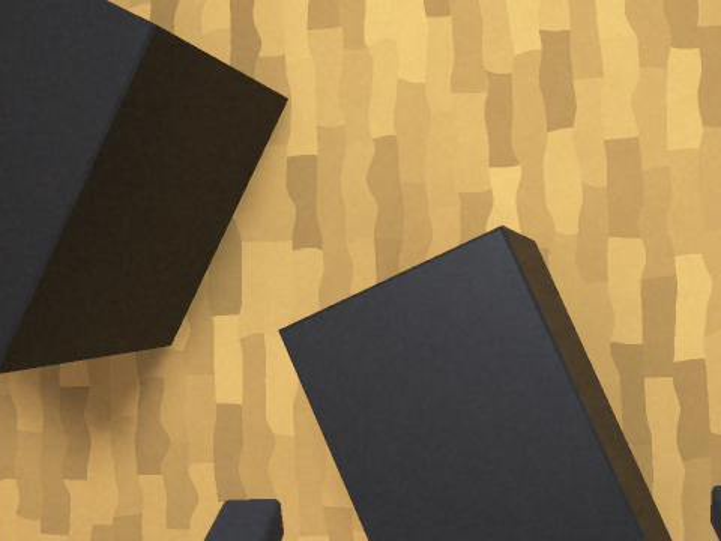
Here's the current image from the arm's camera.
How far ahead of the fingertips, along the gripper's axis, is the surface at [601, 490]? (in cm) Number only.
4.4
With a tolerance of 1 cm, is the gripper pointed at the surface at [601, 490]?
nope
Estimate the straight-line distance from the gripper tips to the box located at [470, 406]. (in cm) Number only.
5.4
